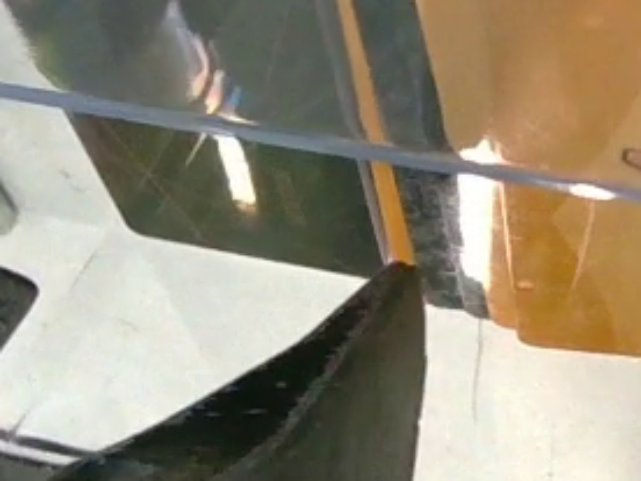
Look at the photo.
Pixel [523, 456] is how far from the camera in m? 0.267
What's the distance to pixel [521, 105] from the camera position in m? 0.115
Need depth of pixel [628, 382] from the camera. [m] 0.220
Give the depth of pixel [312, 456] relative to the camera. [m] 0.086
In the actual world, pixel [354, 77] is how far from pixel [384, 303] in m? 0.028
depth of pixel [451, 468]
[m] 0.288
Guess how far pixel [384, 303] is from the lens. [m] 0.125
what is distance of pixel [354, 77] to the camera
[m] 0.124
